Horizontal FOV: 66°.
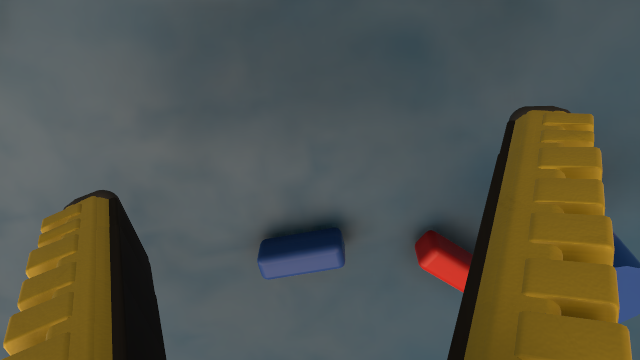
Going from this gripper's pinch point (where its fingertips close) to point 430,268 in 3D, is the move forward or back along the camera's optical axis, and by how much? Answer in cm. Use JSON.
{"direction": "forward", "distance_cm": 5.4}

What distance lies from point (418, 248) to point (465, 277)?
0.071ft

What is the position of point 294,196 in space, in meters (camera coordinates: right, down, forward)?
(-0.010, 0.007, 0.198)

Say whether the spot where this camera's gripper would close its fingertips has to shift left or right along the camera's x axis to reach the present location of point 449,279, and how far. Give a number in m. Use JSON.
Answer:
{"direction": "right", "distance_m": 0.054}

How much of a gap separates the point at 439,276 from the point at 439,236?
0.02m

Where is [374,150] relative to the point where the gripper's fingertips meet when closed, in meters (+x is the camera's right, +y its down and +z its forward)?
(0.023, -0.015, 0.047)

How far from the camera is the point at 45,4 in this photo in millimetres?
162

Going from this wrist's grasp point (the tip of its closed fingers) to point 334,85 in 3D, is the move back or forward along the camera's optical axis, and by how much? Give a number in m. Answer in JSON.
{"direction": "forward", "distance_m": 0.034}

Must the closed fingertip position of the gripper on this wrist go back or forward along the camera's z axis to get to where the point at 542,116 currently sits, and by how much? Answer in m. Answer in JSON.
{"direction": "back", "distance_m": 0.022}

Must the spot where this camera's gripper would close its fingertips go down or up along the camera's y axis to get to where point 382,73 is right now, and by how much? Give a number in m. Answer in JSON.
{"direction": "up", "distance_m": 0.041}

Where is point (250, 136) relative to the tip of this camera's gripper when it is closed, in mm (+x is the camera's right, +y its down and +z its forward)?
(-24, -20, 44)

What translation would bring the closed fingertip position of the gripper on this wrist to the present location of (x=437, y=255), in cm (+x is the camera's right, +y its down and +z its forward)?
(4.8, 2.6, 5.1)

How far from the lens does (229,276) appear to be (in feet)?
0.72

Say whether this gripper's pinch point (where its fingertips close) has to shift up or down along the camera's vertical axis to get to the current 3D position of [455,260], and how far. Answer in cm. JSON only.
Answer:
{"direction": "down", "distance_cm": 2.8}

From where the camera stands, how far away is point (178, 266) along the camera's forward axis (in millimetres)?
216

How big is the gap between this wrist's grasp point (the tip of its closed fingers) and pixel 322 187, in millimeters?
55

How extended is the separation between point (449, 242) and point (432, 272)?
1.5 cm

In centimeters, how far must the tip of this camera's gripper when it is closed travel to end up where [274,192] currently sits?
5.9

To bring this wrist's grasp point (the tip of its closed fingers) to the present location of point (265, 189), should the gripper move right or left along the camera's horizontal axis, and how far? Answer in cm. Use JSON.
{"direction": "left", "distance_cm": 2.0}

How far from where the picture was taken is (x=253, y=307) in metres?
0.23
